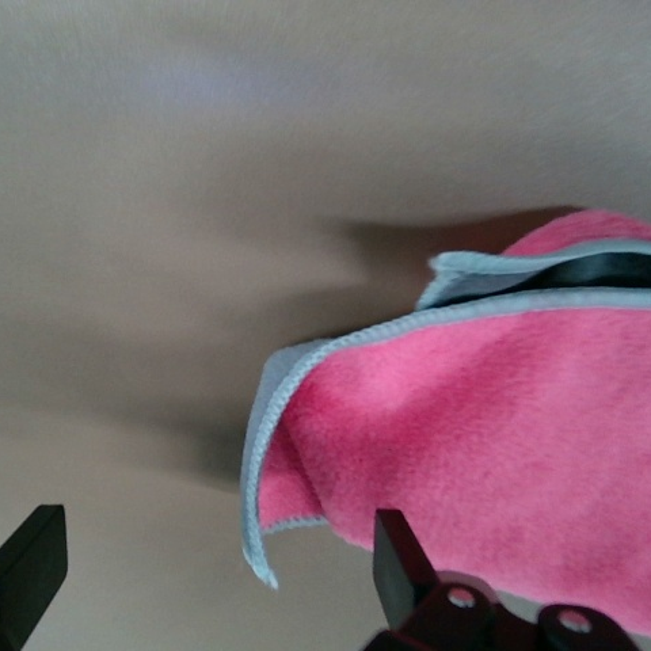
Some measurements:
Locate the towel with one point. Write "unknown" for anything that's not in the picture. column 499, row 436
